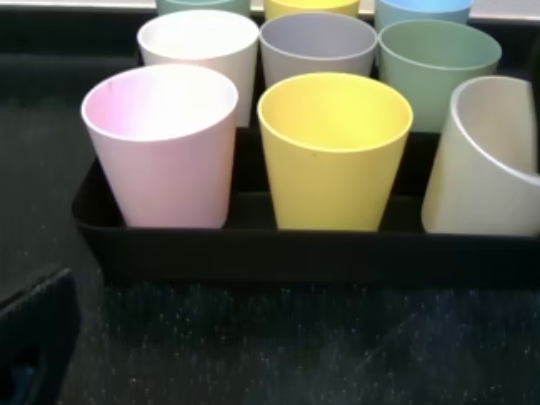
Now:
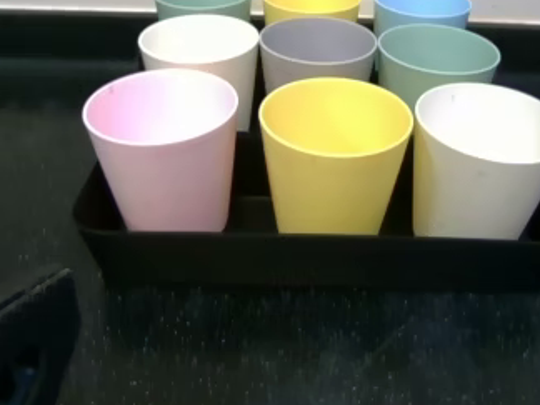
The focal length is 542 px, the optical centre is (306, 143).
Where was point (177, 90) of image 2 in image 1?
[176, 86]
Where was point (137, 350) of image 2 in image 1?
[136, 347]
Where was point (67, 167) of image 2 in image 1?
[67, 163]
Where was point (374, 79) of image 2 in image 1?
[374, 74]
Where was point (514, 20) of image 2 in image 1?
[515, 16]
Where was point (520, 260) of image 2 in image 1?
[521, 257]
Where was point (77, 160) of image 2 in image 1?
[76, 157]
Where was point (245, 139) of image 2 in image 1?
[245, 134]
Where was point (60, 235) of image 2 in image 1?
[59, 232]
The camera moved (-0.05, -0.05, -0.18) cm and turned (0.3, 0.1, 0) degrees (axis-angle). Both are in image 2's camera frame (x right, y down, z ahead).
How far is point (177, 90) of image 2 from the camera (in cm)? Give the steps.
Match in image 1: (176, 86)
Lens distortion: small
Corrected for the turn = (176, 86) rotated by (-0.3, -0.1, 0) degrees = (175, 89)
Shift in x = 175 - 177 = -2 px, too small to triangulate
Depth ~ 29.0 cm
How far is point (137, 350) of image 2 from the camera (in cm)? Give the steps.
Match in image 1: (136, 347)
Lens distortion: small
Corrected for the turn = (136, 347) rotated by (-0.3, -0.1, 0) degrees = (135, 350)
Shift in x = 135 - 137 = -2 px, too small to triangulate
Depth ~ 24.9 cm
